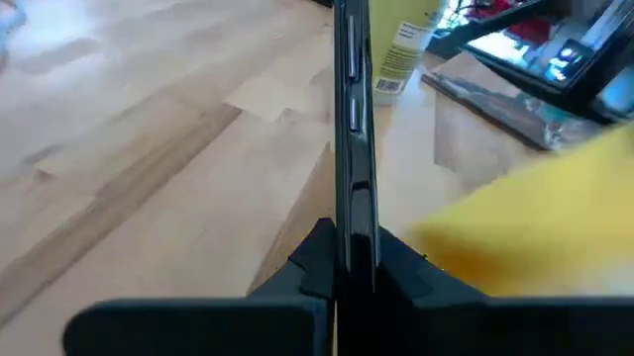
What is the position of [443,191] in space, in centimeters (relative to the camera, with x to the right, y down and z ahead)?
(10.2, 0.9, 26.3)

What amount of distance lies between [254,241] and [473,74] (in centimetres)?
44.1

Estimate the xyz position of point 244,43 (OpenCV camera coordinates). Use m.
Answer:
(-0.081, -0.150, 0.346)

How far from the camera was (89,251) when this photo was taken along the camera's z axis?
0.144 meters

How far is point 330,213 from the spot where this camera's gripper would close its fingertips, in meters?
0.099

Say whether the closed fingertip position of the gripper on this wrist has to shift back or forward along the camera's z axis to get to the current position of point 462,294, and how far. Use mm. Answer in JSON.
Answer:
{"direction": "back", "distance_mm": 50}

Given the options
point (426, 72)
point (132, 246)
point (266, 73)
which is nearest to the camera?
point (132, 246)

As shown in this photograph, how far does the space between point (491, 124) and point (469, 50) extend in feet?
0.702

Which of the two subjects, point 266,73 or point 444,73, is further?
point 444,73

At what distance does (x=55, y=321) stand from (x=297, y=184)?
0.458 feet

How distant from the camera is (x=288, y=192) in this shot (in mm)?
211

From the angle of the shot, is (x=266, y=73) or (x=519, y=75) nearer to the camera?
(x=266, y=73)

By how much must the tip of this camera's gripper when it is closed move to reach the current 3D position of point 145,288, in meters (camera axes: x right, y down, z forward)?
(-0.087, 0.028, 0.030)

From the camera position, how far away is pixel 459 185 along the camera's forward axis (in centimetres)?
27.7

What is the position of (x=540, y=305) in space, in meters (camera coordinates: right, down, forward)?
(0.025, 0.014, 0.035)

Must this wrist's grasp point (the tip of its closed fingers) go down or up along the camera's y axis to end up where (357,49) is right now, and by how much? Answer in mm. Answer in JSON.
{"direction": "up", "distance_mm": 55}

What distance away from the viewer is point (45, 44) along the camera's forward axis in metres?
0.239

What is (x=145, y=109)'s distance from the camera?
22.3 centimetres

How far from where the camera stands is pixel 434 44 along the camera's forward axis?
52.4cm

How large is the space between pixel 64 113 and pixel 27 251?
10.1 cm

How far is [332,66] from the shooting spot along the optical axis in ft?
1.222

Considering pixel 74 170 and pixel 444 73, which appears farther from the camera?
pixel 444 73

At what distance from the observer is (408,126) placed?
326 millimetres

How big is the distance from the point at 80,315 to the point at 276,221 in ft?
0.511

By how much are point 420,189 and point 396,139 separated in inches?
2.49

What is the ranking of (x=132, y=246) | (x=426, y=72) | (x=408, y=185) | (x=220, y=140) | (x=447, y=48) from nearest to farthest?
(x=132, y=246) < (x=220, y=140) < (x=408, y=185) < (x=426, y=72) < (x=447, y=48)

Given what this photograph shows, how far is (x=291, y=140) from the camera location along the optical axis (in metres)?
0.251
